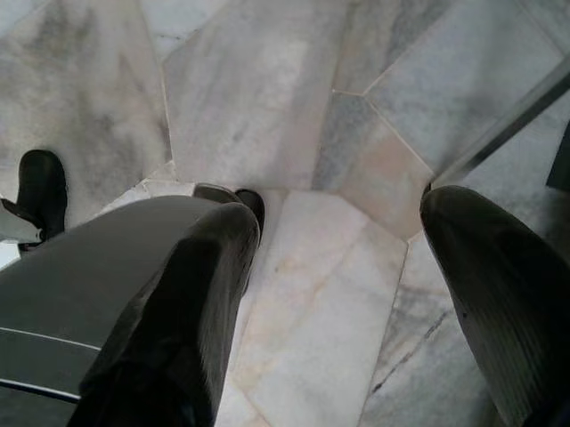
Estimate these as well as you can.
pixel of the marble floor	(294,107)
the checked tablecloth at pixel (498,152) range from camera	can't see any checked tablecloth
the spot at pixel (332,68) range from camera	601 mm
